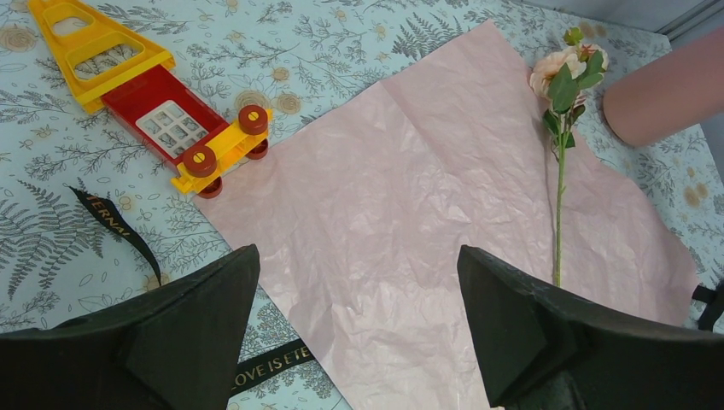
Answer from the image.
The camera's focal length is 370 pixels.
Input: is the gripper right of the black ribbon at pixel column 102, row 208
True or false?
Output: True
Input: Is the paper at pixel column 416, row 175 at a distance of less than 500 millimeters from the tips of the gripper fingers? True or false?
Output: True
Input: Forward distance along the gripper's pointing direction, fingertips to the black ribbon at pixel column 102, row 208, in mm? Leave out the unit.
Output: 128
